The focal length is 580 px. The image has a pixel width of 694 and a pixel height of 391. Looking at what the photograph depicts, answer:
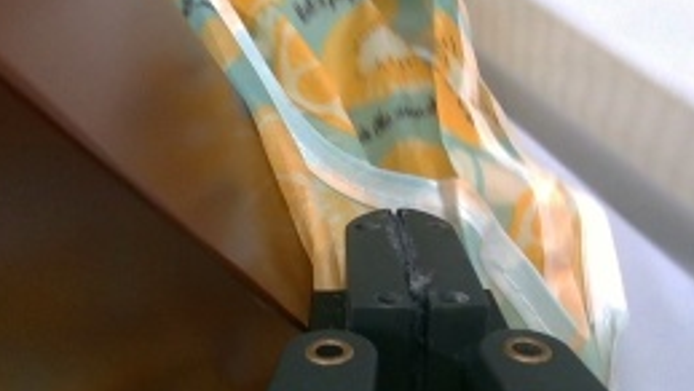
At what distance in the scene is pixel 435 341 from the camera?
7.7cm

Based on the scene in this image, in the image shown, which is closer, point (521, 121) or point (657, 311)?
point (657, 311)

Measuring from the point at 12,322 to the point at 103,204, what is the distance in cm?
2.1

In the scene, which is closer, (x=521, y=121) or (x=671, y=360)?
(x=671, y=360)

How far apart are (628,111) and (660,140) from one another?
0.011 meters

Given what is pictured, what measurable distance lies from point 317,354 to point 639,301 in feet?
0.340

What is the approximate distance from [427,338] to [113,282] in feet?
0.133

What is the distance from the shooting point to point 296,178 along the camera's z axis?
121mm

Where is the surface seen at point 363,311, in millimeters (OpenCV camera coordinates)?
(2, 16, 78)

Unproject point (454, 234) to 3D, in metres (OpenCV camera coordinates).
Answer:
(0.018, 0.007, 0.097)

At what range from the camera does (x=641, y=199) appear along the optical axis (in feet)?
0.517

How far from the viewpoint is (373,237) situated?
0.098 metres

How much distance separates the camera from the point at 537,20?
0.160 m

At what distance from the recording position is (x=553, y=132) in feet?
0.584

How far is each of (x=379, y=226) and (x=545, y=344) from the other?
39 mm

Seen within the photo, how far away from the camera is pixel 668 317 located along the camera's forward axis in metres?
0.137

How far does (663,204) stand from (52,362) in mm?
148

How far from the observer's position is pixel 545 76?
6.75 inches

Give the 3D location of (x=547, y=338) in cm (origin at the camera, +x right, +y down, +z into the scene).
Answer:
(2.6, 1.9, 7.4)

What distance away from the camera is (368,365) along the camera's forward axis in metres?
0.068
